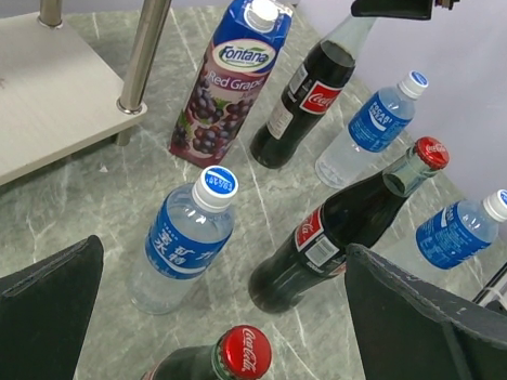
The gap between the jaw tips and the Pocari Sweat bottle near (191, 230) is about eighteen centimetres.
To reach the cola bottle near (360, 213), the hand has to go right.
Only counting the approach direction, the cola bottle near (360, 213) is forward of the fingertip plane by fourteen centimetres.
